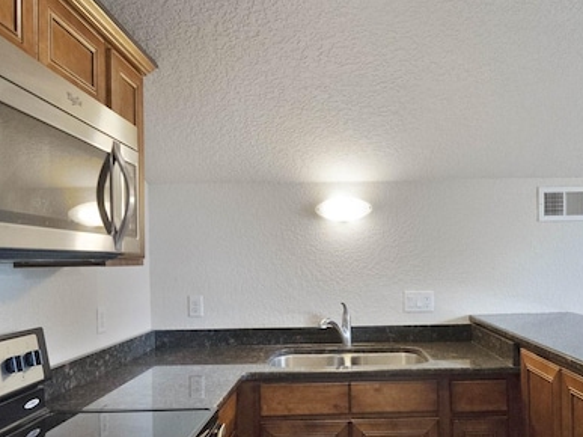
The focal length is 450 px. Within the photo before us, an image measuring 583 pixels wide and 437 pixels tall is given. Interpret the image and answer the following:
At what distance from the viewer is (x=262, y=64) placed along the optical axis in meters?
1.86

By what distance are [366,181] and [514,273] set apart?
1.00 m

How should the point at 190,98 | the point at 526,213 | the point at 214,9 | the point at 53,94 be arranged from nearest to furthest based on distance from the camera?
the point at 53,94, the point at 214,9, the point at 190,98, the point at 526,213

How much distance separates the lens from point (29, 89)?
1066mm

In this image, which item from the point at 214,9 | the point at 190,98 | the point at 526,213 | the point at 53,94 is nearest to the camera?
the point at 53,94

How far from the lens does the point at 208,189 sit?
2.62 metres

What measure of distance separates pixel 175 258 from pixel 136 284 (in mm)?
259

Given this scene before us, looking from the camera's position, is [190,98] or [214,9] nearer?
[214,9]

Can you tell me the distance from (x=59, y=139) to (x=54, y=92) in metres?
0.11

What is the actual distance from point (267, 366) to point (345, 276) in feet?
2.39

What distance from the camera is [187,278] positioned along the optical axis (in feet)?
8.53

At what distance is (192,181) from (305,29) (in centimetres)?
117

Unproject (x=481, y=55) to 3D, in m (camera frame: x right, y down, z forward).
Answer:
(0.76, -0.64, 1.76)

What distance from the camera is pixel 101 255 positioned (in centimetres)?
136

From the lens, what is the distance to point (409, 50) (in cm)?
176

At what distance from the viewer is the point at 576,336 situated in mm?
1634

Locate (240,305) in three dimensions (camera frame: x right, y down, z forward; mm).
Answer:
(-276, 497, 2556)

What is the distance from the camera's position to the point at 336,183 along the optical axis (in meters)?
2.53

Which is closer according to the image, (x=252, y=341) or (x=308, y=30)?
(x=308, y=30)

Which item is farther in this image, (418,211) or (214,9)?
(418,211)

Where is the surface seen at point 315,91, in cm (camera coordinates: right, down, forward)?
(11, -53, 194)

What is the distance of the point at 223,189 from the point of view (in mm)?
2611

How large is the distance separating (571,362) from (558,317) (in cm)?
103
